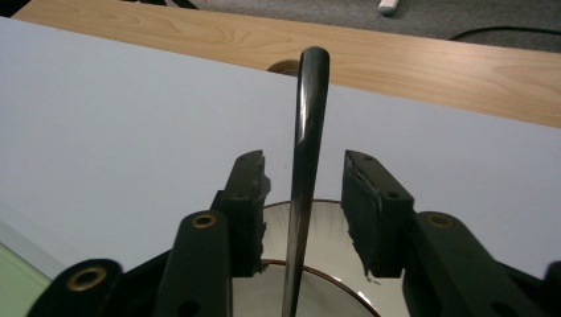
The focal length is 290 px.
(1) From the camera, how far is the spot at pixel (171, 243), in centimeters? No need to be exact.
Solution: Close to 21 centimeters.
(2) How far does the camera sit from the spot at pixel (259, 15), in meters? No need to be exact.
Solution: Roughly 1.39 meters from the viewpoint.
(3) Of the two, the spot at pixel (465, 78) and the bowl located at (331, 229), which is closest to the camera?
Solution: The bowl located at (331, 229).
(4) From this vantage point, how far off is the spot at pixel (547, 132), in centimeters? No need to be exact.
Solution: It's about 19 centimeters away.
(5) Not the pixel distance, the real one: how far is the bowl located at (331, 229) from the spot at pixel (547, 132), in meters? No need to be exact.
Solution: Around 0.16 meters.
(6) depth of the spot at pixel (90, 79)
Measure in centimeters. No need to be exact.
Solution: Depth: 33 centimeters.
